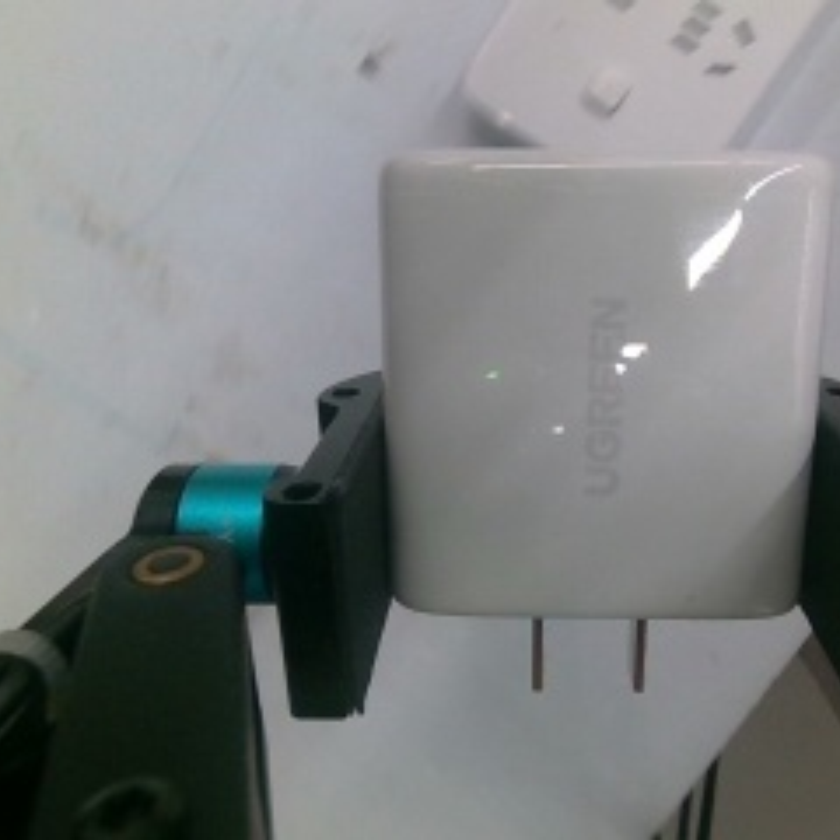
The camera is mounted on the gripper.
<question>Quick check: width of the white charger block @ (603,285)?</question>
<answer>Approximately 5.0 centimeters.</answer>
